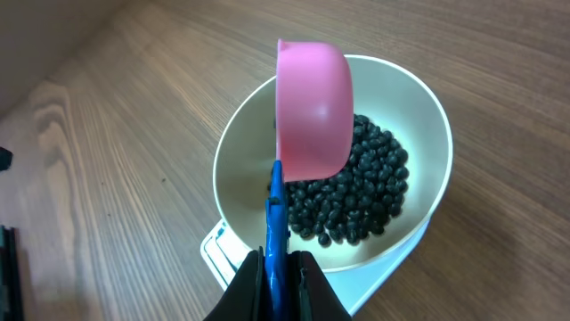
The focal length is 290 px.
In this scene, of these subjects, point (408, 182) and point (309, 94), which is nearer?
point (309, 94)

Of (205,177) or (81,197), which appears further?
(81,197)

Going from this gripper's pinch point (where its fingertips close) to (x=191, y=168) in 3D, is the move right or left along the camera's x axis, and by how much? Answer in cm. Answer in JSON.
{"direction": "left", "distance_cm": 11.9}

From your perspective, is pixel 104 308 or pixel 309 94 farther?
pixel 104 308

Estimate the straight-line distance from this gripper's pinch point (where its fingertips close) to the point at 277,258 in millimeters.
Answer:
17

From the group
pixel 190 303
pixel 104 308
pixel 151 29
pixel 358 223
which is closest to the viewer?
pixel 358 223

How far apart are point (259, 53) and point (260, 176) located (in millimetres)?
237

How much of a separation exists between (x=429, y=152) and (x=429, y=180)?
20mm

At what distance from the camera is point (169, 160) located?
404mm

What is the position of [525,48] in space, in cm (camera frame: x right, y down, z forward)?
(24.0, -10.9, 28.1)

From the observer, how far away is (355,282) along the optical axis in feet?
0.75

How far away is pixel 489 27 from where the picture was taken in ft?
1.00

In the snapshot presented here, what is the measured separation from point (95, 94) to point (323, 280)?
648 mm

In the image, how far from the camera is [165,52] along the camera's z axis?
537 mm

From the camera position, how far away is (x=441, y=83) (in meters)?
0.30

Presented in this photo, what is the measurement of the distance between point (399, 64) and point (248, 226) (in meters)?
0.25

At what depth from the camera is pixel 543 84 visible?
261mm

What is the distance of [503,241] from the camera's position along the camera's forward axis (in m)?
0.22

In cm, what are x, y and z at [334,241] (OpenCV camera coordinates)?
(4.2, 6.4, 22.9)

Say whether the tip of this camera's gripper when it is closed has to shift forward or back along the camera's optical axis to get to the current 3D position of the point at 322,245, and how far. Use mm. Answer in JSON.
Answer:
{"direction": "forward", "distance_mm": 133}

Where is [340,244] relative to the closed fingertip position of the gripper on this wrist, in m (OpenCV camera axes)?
(0.046, 0.031, 0.130)

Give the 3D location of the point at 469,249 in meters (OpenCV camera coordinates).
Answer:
(0.150, 0.071, 0.228)

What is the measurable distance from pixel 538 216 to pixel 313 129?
0.21 m

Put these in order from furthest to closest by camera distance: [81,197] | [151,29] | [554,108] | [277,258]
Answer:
[151,29] > [81,197] > [554,108] > [277,258]

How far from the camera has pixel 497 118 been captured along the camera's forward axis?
0.26 m

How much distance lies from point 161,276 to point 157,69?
0.37m

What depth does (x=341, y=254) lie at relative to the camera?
0.21m
